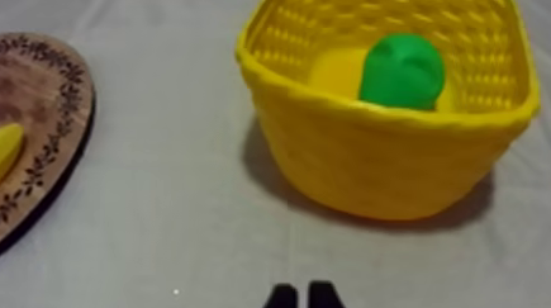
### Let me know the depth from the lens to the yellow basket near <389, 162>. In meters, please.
roughly 0.262 meters

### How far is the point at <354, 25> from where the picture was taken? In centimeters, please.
roughly 42.7 centimeters

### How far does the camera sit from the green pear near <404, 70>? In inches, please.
roughly 12.0 inches

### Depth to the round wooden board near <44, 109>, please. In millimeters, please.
roughly 382 millimeters

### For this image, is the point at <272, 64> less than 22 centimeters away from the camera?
no

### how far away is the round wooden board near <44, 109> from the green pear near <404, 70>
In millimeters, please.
roughly 287 millimeters

